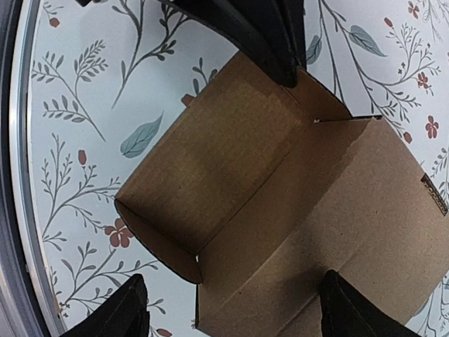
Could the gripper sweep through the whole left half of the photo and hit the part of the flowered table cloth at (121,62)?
yes

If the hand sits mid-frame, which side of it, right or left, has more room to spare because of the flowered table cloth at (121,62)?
right

